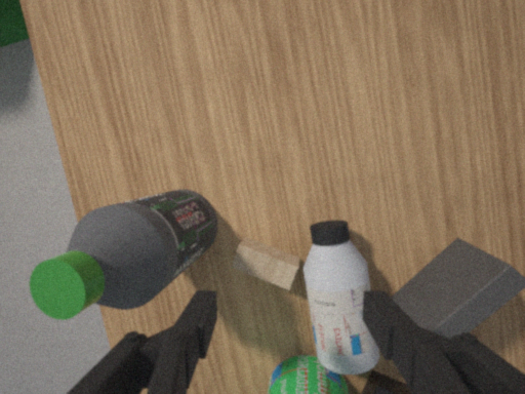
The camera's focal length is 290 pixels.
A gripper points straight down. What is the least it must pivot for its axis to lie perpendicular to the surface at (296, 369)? 90 deg.
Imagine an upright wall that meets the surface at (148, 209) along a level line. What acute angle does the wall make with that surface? 0 deg.
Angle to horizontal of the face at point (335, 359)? 24 deg.
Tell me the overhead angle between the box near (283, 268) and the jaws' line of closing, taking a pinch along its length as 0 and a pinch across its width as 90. 20 deg.
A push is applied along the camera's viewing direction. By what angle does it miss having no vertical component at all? 78 deg.
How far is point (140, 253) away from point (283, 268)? 11.8 cm.
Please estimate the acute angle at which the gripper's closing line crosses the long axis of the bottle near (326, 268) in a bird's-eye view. 81 deg.
